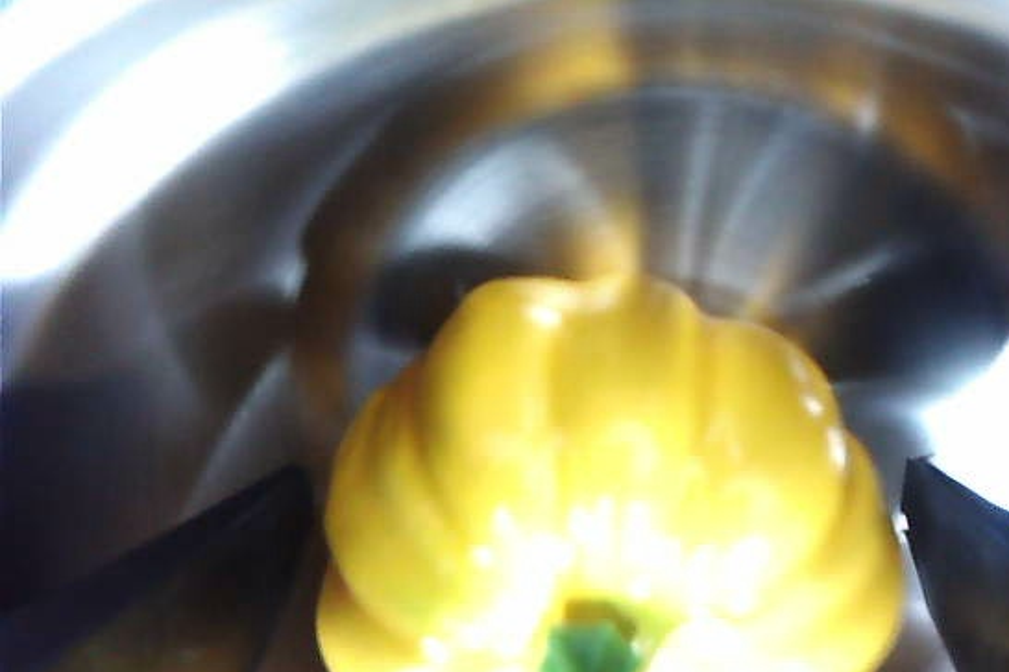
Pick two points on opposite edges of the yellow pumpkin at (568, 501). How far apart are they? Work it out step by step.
Physical span ≈ 6.6 cm
Edge pixels: (328, 501), (884, 501)
Span in pixels = 884 - 328 = 556 px
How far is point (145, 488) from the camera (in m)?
0.125
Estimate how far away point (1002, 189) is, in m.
0.125
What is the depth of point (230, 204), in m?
0.119
